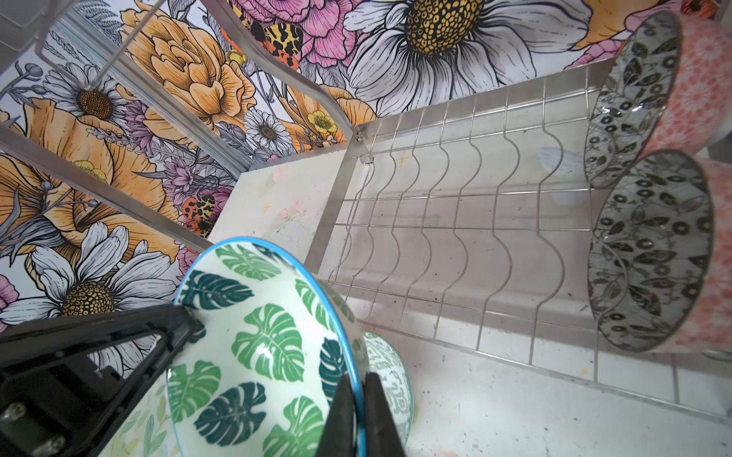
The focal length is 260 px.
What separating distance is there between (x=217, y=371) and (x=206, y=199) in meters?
0.693

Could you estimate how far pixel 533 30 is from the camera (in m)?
0.316

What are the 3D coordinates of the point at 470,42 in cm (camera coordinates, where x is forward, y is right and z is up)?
(34.6, 15.1, 25.3)

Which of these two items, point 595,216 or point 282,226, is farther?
point 282,226

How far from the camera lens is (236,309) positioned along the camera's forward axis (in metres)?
0.149

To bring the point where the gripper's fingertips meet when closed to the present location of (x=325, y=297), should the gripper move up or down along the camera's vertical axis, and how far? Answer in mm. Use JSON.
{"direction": "up", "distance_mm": 33}

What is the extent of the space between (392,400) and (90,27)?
0.818 meters

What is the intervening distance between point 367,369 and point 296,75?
33.6cm

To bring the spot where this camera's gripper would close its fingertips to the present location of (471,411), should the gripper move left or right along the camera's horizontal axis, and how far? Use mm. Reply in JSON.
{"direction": "right", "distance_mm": 107}

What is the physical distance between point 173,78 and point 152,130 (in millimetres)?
132

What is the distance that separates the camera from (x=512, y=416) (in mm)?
223

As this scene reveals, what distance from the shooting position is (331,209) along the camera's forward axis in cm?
37.7

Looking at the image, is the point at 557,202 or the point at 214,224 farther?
the point at 214,224

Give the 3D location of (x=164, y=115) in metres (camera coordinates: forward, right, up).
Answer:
(0.630, -0.476, 0.292)

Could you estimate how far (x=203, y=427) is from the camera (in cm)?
13.6

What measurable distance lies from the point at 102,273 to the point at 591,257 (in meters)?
0.816

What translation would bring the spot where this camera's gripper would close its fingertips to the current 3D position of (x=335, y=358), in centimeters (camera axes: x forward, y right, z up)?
(4.3, -1.1, -0.8)

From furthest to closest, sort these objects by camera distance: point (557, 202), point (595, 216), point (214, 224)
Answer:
1. point (214, 224)
2. point (557, 202)
3. point (595, 216)

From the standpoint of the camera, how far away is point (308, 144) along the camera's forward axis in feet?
2.075

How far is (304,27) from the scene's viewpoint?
392mm

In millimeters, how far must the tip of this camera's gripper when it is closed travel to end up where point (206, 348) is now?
100

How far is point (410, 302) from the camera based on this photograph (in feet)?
1.033

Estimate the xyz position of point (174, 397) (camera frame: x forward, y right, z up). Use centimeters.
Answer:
(13.5, -9.7, -7.7)

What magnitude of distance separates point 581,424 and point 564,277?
0.376ft

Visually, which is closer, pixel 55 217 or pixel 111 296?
pixel 55 217

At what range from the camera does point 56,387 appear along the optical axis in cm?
11.7

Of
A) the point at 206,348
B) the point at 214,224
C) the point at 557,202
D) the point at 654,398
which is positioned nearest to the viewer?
the point at 206,348
